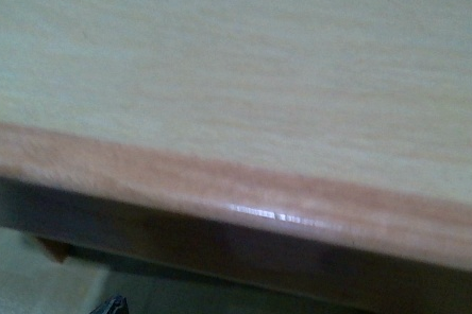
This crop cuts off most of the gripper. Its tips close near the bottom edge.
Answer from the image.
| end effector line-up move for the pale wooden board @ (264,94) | 0.008 meters to the left, then 0.024 meters up |
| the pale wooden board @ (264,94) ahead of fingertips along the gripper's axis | 0.108 meters |
